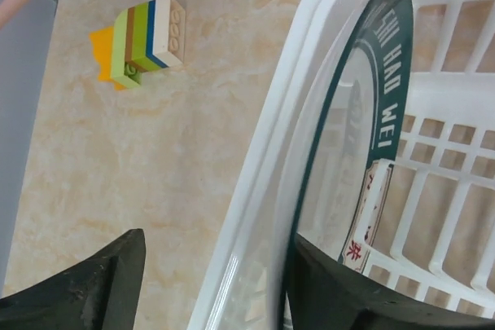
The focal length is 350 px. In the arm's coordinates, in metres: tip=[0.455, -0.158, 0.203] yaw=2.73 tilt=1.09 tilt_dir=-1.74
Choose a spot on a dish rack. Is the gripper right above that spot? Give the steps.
Dish rack: pixel (467, 195)
Going straight down, the gripper lands at: (297, 248)
Error right in the picture ≈ 0.125 m
Error up in the picture ≈ 0.036 m
Picture right, in the arm's axes = (cos(yaw), sin(yaw)) = (cos(2.73), sin(2.73)) = (-0.916, 0.400)
Picture up, in the arm's axes = (-sin(yaw), cos(yaw)) = (-0.400, -0.916)
Move = error right × picture right + error up × picture up = 0.125 × (-0.916, 0.400) + 0.036 × (-0.400, -0.916) = (-0.129, 0.017) m
Goal = tip + move = (0.455, -0.158) + (-0.129, 0.017) = (0.326, -0.141) m
Distance to move = √((-0.129)² + 0.017²) = 0.130 m
Lined up (within 0.02 m)? 0.130 ≥ 0.02, so no
